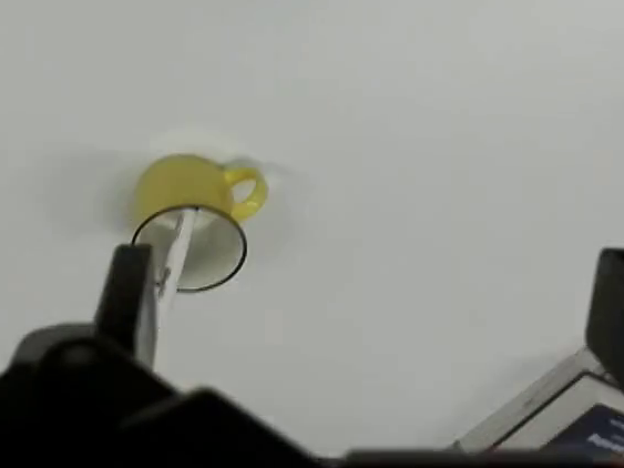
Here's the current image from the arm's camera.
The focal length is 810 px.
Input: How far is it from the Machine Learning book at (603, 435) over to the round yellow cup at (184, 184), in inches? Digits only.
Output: 22.2
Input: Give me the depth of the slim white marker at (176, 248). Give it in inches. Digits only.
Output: 26.9
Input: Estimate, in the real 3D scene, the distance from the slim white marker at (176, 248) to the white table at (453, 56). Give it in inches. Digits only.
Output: 11.2
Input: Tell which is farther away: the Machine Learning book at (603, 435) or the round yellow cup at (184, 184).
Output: Machine Learning book
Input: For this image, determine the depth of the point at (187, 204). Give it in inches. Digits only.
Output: 25.3
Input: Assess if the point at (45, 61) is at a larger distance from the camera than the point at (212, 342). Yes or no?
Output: no
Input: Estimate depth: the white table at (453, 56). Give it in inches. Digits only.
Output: 27.1
